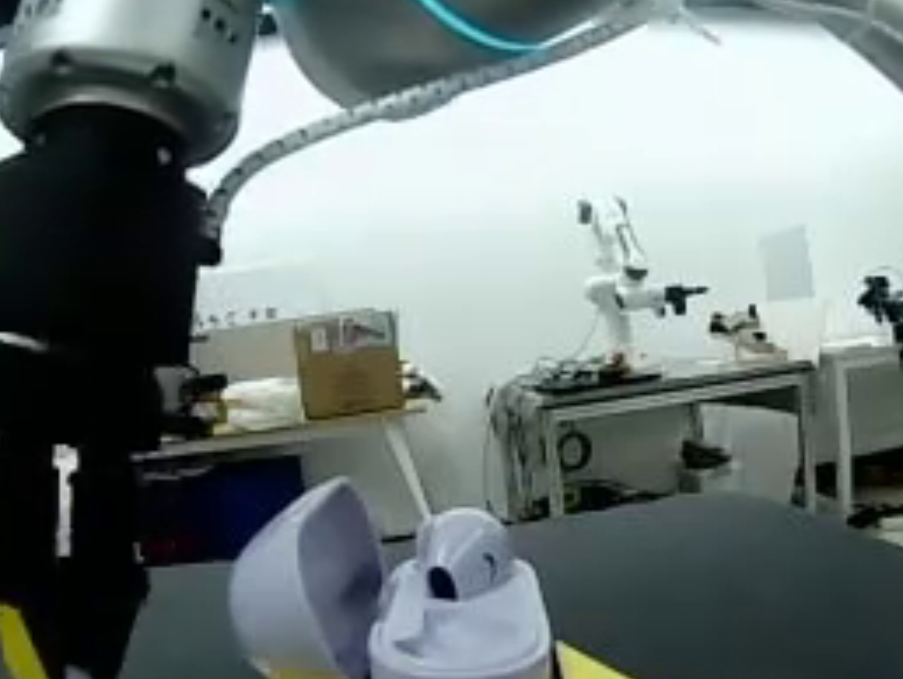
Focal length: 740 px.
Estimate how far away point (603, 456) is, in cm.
315.4
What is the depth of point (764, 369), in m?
2.298
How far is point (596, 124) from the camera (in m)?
3.182
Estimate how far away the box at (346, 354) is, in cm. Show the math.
Real size ~ 34.3 cm
Endpoints: (341, 312), (355, 413)
Size in pixels = sqrt((355 - 341)**2 + (413 - 312)**2) = 102 px
Depth = focal length * real size / size in pixels = 740 * 34.3 / 102 = 248.8 cm
